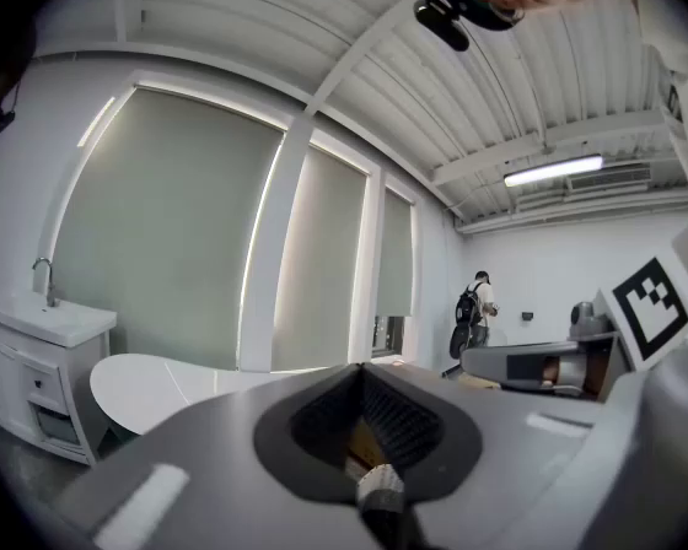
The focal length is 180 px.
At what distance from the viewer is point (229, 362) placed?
113.6 cm

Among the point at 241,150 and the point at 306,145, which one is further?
the point at 306,145

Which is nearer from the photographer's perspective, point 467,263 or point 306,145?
point 306,145

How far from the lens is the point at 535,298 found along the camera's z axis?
184.1 cm

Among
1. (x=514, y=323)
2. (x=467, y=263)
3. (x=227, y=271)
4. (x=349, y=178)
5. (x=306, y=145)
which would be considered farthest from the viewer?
(x=467, y=263)

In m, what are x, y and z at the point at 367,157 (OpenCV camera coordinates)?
(0.223, -1.202, 1.699)

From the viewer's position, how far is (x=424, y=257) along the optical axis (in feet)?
7.018

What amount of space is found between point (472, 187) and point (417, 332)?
2.147 metres

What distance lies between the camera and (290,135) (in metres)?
1.307

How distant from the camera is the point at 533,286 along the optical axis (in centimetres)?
188.2

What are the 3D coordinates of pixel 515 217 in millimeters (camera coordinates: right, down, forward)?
(2389, -828, 1921)

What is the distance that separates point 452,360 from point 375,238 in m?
2.337

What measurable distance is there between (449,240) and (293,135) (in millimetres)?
2470

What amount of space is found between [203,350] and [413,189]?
8.574 ft

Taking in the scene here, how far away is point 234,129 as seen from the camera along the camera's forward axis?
1.164m

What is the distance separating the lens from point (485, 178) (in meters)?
1.860

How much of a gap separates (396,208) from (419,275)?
0.883 m

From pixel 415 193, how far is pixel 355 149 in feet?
3.185

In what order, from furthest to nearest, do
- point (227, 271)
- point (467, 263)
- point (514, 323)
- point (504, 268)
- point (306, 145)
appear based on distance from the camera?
1. point (467, 263)
2. point (504, 268)
3. point (514, 323)
4. point (306, 145)
5. point (227, 271)

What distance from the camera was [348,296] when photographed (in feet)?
5.677

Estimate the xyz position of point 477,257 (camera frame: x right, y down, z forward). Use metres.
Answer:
(2.301, -0.319, 2.734)

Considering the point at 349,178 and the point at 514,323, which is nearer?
the point at 349,178

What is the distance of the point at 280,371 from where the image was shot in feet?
4.402
